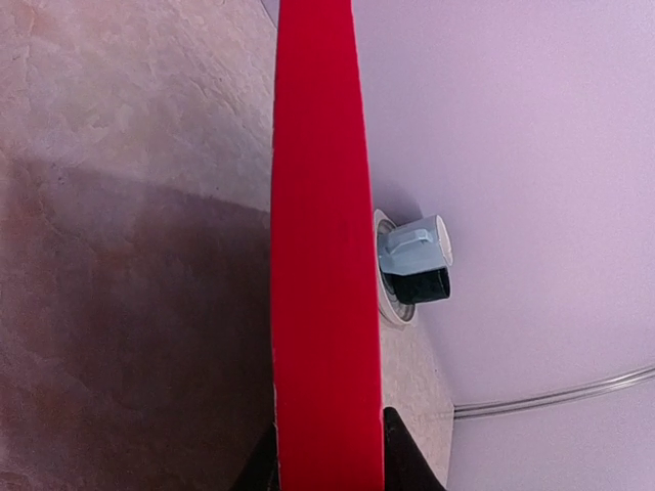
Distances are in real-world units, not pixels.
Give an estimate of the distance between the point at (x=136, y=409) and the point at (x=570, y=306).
~79.1 centimeters
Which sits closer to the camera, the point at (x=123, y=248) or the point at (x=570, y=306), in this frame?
The point at (x=123, y=248)
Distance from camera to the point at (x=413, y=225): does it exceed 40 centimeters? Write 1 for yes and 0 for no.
1
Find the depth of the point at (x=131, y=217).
~22.6 centimeters
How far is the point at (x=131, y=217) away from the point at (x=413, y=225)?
~41.6 centimeters
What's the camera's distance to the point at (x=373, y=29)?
~49.2 centimeters
